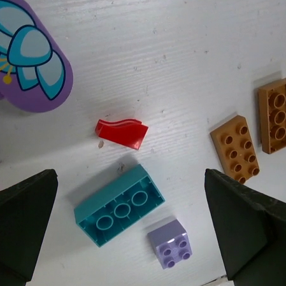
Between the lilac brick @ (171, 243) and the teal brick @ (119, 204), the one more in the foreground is the teal brick.
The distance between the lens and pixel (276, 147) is 0.238 m.
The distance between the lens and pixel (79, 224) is 0.178 m.
